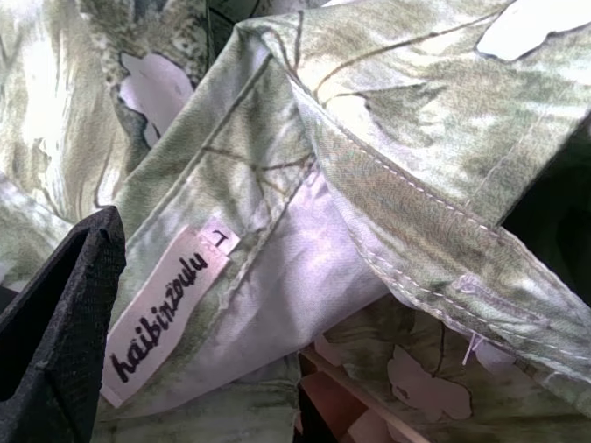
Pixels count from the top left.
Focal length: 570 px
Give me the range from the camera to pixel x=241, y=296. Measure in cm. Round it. approximately 14 cm
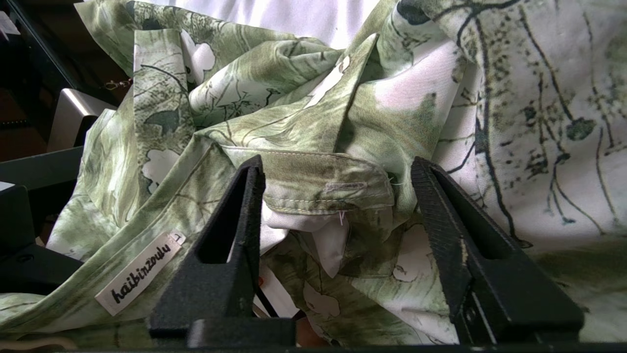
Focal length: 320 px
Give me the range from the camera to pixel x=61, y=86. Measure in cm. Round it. approximately 44 cm
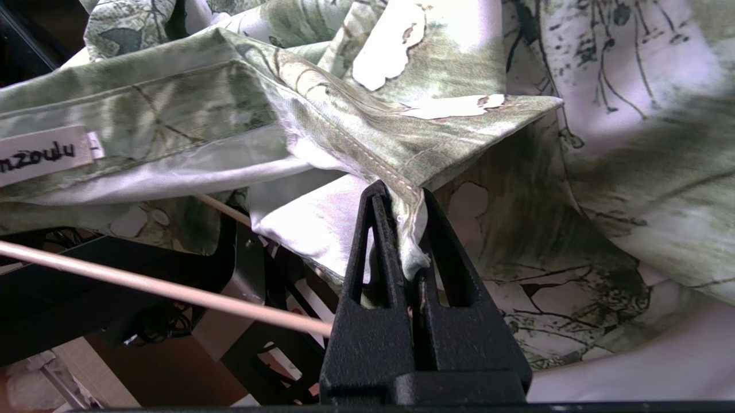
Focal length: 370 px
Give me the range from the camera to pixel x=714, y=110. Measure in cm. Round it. approximately 14 cm
